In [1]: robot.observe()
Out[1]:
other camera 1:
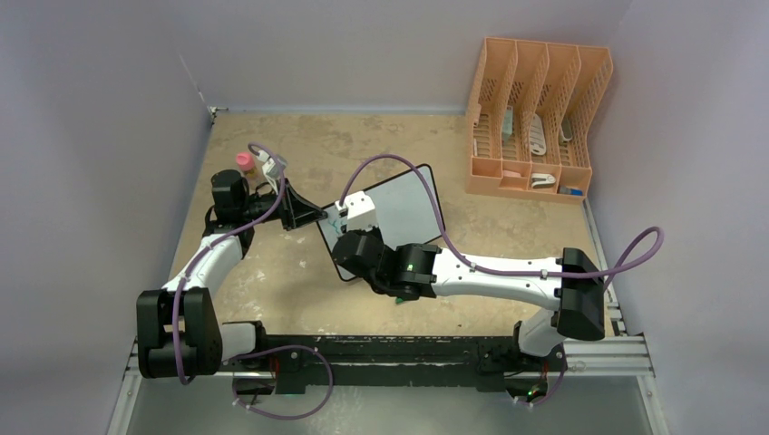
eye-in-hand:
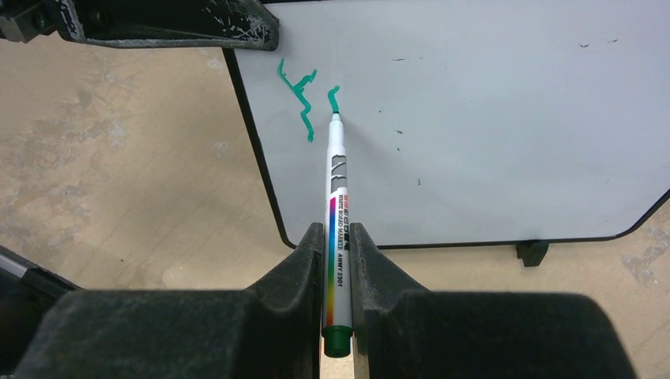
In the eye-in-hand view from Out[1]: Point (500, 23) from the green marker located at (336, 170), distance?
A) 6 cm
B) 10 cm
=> B
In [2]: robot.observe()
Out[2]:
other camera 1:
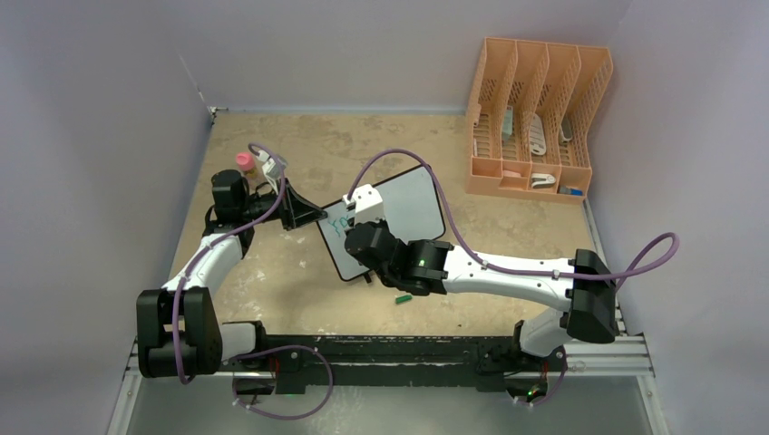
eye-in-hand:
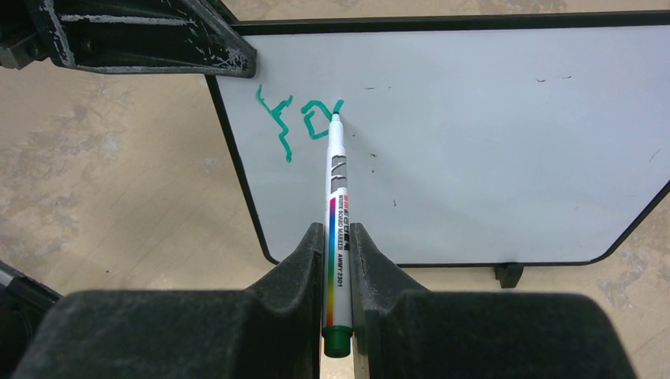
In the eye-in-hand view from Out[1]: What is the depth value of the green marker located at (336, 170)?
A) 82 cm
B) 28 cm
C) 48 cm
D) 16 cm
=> D
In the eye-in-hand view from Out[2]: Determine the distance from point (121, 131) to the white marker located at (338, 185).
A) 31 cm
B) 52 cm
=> A
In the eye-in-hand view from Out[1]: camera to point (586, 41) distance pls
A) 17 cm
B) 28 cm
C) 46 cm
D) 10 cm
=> A
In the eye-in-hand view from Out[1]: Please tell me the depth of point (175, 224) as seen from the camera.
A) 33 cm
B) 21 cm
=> A
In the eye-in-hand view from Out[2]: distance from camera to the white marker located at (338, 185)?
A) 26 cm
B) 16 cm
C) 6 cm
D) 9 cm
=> B
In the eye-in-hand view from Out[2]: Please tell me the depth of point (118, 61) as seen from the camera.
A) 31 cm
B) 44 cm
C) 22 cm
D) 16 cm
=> D
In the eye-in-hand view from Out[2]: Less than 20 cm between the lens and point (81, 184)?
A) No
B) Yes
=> A
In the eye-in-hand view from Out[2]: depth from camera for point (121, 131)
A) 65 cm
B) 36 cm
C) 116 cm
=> B
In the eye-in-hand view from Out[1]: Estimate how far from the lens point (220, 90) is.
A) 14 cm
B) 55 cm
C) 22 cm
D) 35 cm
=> D
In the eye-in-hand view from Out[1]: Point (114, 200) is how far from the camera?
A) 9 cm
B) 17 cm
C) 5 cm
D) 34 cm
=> D
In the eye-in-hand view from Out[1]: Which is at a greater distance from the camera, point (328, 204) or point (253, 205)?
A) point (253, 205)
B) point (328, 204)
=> A
